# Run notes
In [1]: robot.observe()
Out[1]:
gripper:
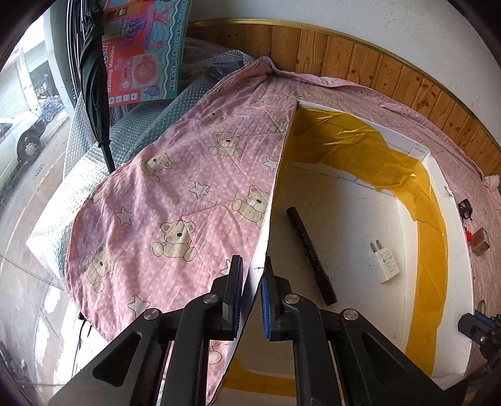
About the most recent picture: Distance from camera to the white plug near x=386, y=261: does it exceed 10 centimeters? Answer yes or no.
Yes.

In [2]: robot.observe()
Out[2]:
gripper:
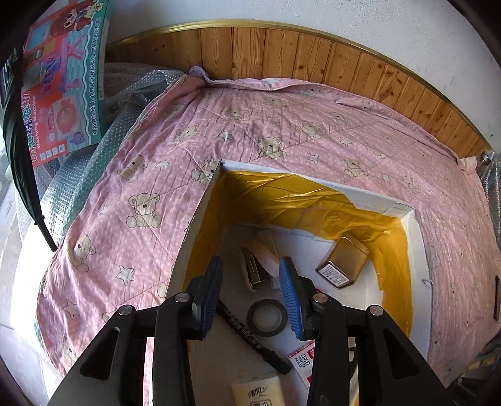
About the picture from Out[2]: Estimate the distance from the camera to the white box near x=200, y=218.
Approximately 15.7 centimeters.

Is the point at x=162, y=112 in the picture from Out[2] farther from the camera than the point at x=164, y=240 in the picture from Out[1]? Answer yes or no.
Yes.

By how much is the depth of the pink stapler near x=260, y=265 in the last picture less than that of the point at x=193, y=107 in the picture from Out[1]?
18.4 centimeters.

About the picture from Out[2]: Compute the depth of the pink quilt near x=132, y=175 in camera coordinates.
Approximately 30.6 centimeters.

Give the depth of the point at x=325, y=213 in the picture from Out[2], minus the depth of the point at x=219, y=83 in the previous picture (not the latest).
-22.1 centimeters.

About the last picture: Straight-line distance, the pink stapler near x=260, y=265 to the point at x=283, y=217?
Approximately 6.4 centimeters.

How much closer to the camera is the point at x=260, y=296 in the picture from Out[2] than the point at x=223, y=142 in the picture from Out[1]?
10.2 centimeters.

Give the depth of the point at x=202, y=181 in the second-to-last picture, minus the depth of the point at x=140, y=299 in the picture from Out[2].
7.9 centimeters.

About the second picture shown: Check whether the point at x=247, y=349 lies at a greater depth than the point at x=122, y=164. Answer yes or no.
No.

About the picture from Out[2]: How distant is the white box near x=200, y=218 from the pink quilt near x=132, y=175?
Approximately 24.4 centimeters.

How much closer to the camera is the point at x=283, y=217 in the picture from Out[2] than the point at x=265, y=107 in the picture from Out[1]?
15.4 centimeters.

